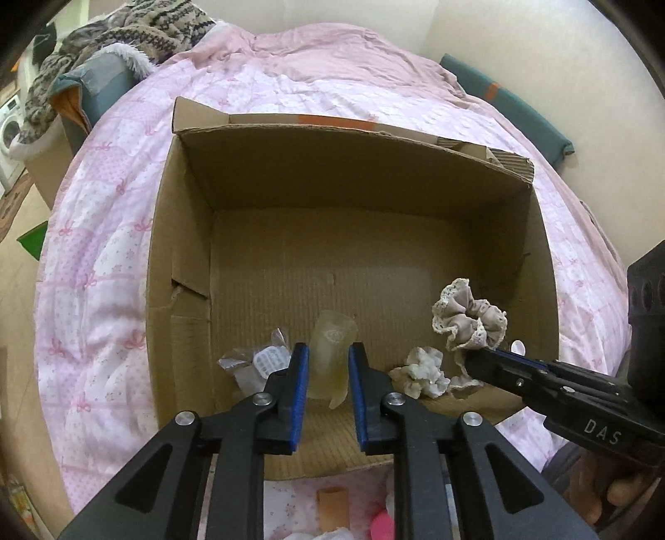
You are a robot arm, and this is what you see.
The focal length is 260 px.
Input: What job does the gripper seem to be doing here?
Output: It seems to be picking up or sorting small items in a container.
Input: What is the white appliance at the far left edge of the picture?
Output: A front-loading washing machine
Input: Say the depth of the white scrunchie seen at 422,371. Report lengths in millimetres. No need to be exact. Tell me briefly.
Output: 178 mm or so.
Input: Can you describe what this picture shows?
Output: A black gripper with blue-edged fingers reaches over an open cardboard box holding a few small items, including crumpled pale fabric pieces, set on a pink and white patterned cloth.
